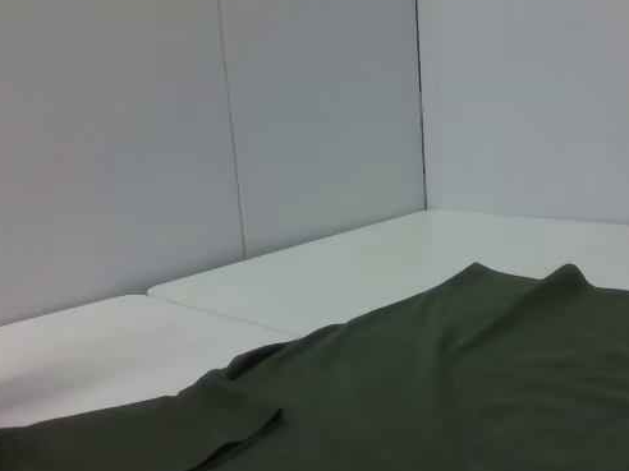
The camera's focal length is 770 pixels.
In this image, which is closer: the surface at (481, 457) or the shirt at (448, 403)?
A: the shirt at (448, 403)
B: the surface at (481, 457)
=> B
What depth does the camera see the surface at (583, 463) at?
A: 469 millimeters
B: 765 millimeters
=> A
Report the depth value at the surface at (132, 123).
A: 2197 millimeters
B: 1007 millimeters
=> B
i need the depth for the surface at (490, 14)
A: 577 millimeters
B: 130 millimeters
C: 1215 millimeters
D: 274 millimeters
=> C
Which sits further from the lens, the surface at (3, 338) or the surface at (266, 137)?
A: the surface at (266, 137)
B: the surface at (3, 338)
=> A
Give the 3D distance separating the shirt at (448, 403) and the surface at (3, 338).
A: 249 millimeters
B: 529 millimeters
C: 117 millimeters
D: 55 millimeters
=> B
